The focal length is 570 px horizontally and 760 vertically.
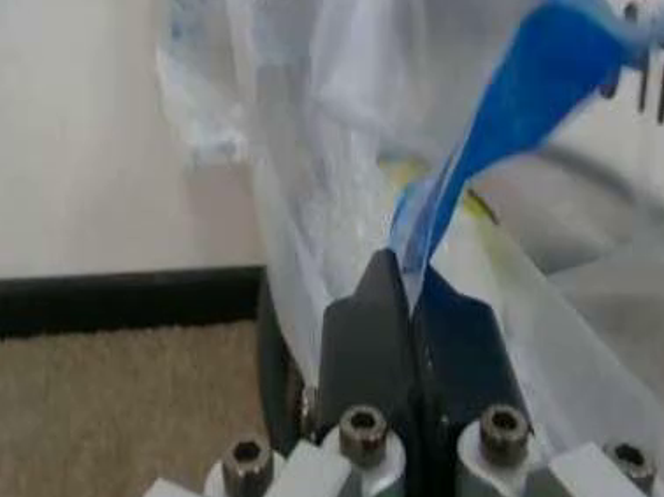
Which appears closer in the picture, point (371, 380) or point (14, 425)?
point (371, 380)

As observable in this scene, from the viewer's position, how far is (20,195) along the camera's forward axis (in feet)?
1.50

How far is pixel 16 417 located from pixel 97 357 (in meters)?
0.07

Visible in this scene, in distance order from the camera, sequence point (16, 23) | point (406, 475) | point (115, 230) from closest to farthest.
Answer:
point (406, 475), point (16, 23), point (115, 230)

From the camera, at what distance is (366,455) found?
8.8 centimetres

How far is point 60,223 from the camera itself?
47.7 centimetres

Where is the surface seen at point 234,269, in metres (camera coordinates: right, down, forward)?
(-0.091, 0.015, 0.538)

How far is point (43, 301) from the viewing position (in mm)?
511

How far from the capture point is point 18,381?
0.50 m

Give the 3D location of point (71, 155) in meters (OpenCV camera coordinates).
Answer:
(-0.201, -0.053, 0.445)

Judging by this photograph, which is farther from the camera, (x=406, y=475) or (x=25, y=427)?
(x=25, y=427)

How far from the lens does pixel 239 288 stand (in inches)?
21.57

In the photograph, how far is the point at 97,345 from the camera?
1.743 ft

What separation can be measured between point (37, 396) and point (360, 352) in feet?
1.54

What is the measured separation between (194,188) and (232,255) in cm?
6.8

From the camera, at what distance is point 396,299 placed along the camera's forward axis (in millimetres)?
125

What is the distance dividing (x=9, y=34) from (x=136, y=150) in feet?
0.34

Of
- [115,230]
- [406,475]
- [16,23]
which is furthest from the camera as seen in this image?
[115,230]

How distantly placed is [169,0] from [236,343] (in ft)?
0.89

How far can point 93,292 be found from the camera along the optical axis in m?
0.52

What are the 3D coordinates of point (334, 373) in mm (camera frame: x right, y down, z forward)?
(1, 18, 107)

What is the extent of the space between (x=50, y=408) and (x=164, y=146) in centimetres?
19.8

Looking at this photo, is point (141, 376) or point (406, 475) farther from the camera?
point (141, 376)
